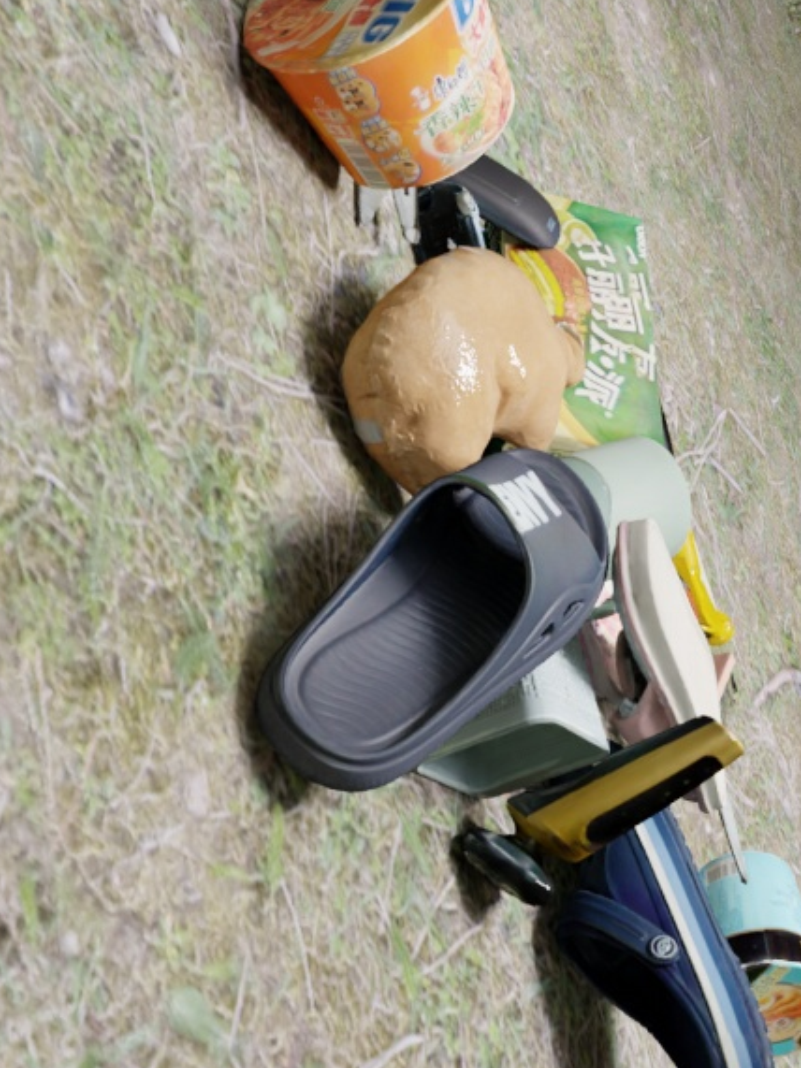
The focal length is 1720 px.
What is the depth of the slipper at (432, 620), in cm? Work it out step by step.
Edge pixels: (274, 751), (589, 488)
Actual size parallel to the image plane ≈ 21.1 cm
Size in pixels = √((589 - 274)² + (751 - 488)²) = 410 px
Distance = focal length · actual size / size in pixels = 1720 · 21.1 / 410 = 88.5 cm
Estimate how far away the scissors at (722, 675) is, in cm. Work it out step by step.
Edge pixels: (710, 606), (734, 872)
Actual size parallel to the image plane ≈ 19.1 cm
Size in pixels = √((734 - 710)² + (872 - 606)²) = 267 px
Distance = focal length · actual size / size in pixels = 1720 · 19.1 / 267 = 123.0 cm
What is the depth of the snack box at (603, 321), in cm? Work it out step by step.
Edge pixels: (556, 195), (595, 446)
Actual size parallel to the image plane ≈ 18.0 cm
Size in pixels = √((595 - 556)² + (446 - 195)²) = 254 px
Distance = focal length · actual size / size in pixels = 1720 · 18.0 / 254 = 121.9 cm
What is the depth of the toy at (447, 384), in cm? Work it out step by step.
Edge pixels: (347, 409), (578, 334)
Actual size parallel to the image plane ≈ 14.9 cm
Size in pixels = √((578 - 347)² + (409 - 334)²) = 243 px
Distance = focal length · actual size / size in pixels = 1720 · 14.9 / 243 = 105.5 cm
